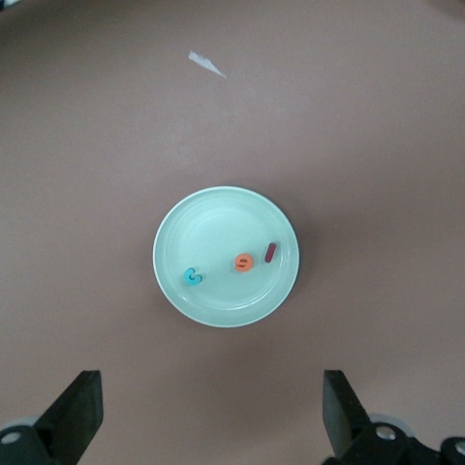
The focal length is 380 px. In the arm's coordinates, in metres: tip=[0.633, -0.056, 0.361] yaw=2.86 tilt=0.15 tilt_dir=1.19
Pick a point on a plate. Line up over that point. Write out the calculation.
Plate: at (220, 223)
Where the gripper would land: (233, 219)
Gap right in the image ≈ -0.019 m
Gap up in the image ≈ -0.004 m
Image right, in the arm's axes = (cos(yaw), sin(yaw)) = (cos(2.86), sin(2.86)) = (-0.961, 0.278)
Image up, in the arm's axes = (-sin(yaw), cos(yaw)) = (-0.278, -0.961)
Move = gap right * image right + gap up * image up = -0.019 * (-0.961, 0.278) + (-0.004) * (-0.278, -0.961) = (0.019, -0.001) m
Target = tip + move = (0.633, -0.056) + (0.019, -0.001) = (0.652, -0.057) m
Length of the move = sqrt(0.019^2 + (-0.001)^2) = 0.019 m
Lined up to begin with (within 0.02 m)? 0.019 < 0.02, so yes
